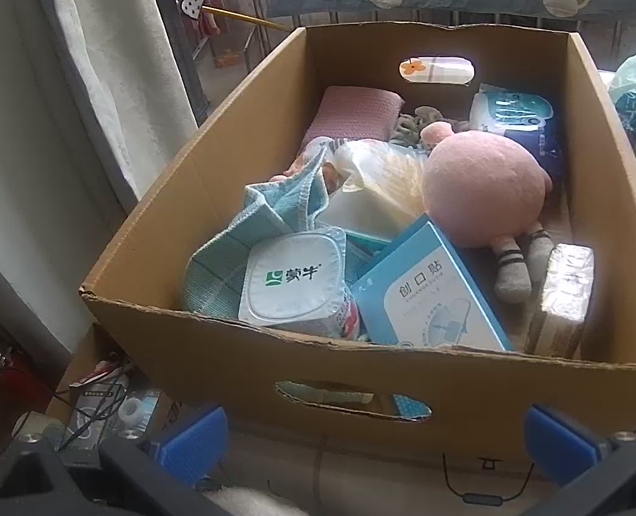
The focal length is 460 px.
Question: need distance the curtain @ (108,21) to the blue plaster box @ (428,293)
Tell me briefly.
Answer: It's about 30.5 inches.

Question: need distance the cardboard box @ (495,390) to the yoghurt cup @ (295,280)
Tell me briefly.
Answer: It's about 5.1 inches.

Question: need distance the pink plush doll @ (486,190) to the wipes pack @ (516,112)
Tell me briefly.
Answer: It's about 5.5 inches.

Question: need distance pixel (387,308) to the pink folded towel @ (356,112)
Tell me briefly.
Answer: It's about 10.1 inches.

